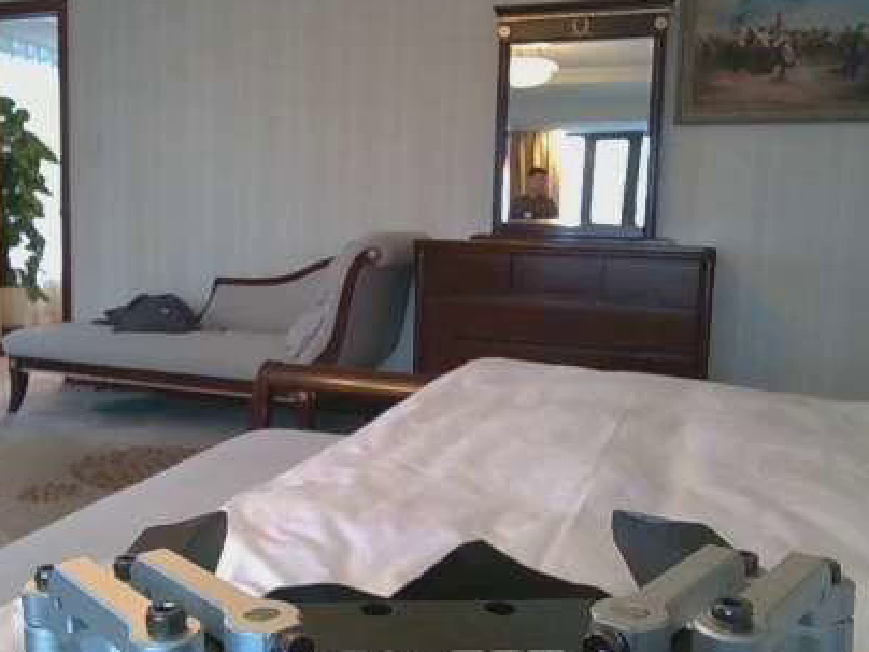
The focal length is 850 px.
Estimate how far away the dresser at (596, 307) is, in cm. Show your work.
Physical size ~ 110.4 cm
Edges: (415, 304), (709, 309)
Size in the image = sqrt((709 - 415)**2 + (309 - 304)**2) = 294 px
Distance from the camera = focal length * physical size / size in the image = 850 * 110.4 / 294 = 319.2 cm
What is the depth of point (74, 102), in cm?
433.1
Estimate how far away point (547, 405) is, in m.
1.436
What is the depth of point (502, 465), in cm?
109.1
